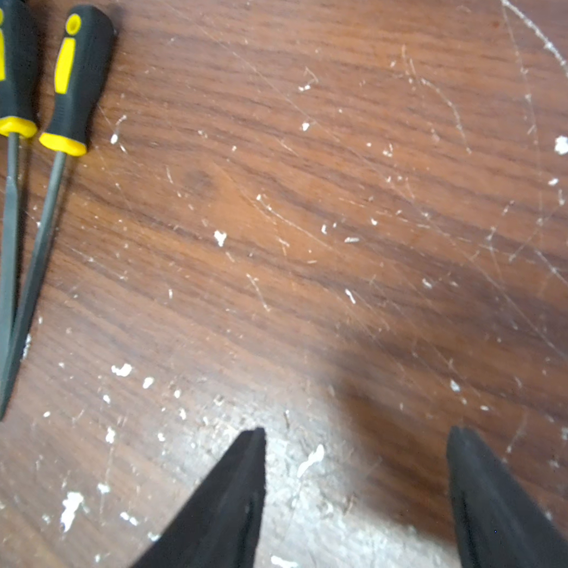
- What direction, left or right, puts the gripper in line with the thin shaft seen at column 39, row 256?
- left
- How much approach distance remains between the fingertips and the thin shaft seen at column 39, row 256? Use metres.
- about 0.089m
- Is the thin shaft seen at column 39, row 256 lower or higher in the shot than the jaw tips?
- higher
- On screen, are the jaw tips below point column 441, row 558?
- no
